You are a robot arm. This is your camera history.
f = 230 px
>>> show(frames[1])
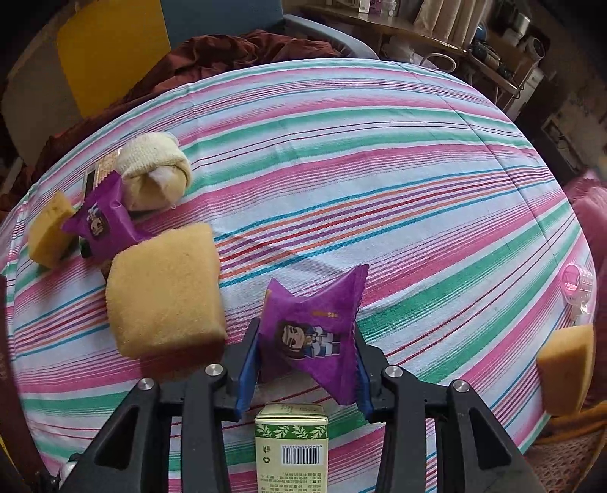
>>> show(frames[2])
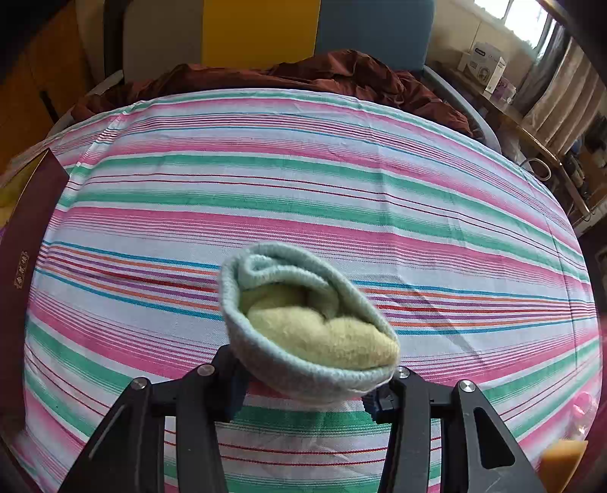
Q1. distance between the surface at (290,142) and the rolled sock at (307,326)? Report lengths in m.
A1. 0.185

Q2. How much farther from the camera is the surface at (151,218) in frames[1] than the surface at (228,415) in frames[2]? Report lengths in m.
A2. 0.085

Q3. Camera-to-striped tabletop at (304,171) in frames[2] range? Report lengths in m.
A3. 0.176

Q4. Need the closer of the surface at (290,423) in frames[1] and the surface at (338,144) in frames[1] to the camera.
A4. surface at (290,423) in frames[1]

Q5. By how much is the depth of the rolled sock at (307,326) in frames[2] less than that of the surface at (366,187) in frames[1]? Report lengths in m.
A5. 0.106

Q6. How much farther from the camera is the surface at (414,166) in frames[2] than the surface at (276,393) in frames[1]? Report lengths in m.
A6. 0.086

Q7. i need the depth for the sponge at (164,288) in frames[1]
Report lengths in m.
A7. 0.097

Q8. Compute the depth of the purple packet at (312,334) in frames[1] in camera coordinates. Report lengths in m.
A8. 0.093

